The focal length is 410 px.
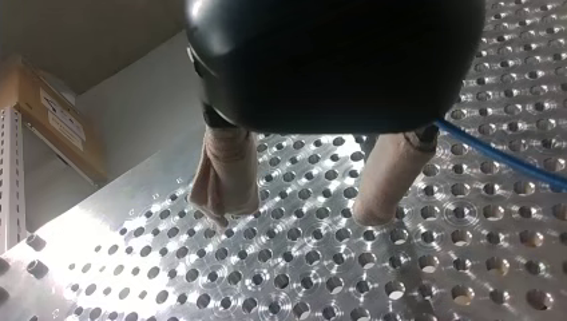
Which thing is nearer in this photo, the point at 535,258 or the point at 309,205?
the point at 535,258

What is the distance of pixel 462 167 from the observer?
21.6 cm

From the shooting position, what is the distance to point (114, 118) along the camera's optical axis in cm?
184.5

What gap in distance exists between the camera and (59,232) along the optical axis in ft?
0.990

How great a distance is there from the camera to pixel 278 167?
266 mm

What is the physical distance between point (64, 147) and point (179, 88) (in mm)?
627

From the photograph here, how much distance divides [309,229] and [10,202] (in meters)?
0.821

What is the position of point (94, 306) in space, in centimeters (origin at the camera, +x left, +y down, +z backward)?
(11.5, 7.9, -24.2)

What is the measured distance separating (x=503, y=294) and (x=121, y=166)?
157.7 centimetres

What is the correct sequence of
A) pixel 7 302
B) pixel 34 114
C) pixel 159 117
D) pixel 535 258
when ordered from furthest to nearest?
pixel 159 117 > pixel 34 114 > pixel 7 302 > pixel 535 258

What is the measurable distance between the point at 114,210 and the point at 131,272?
2.55 inches

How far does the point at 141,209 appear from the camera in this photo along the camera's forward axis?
287 millimetres

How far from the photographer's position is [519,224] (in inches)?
7.27

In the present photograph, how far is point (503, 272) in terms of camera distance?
0.569 ft

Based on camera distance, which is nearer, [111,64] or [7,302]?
[7,302]

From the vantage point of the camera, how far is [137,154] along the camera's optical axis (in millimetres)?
1584

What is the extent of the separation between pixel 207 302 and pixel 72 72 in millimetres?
2202

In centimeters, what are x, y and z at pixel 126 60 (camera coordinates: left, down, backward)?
(86.9, -60.3, -219.0)

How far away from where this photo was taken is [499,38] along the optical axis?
0.273m

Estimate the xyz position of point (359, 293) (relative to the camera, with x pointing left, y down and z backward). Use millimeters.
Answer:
(-33, 56, -190)

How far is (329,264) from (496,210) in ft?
0.274

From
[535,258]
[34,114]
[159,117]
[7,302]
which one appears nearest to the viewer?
[535,258]

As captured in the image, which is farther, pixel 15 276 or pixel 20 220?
pixel 20 220
